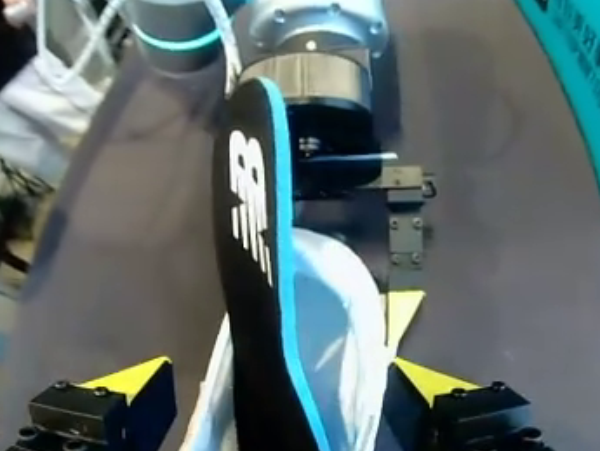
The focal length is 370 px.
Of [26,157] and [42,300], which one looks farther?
[26,157]

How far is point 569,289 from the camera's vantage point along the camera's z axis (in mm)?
207

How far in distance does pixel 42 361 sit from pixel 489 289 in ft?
1.454

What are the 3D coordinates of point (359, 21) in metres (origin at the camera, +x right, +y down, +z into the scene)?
(0.039, -0.129, 0.206)

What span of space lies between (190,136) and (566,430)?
44.7 centimetres

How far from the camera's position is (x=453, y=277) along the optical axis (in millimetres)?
241

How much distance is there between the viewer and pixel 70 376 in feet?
0.972

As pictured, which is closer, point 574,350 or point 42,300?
point 574,350

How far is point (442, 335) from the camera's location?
0.226m

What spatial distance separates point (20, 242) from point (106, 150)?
73.66 inches

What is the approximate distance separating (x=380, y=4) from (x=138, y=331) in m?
0.330

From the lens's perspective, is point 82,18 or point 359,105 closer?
point 359,105

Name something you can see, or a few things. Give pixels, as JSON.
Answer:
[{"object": "insole", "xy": [260, 270]}]

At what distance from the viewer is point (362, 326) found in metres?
0.156

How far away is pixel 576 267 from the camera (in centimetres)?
21.2

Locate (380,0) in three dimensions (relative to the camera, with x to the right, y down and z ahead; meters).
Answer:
(0.057, -0.156, 0.217)

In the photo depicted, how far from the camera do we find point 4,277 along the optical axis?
65.2 cm

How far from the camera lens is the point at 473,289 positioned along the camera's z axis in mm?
233
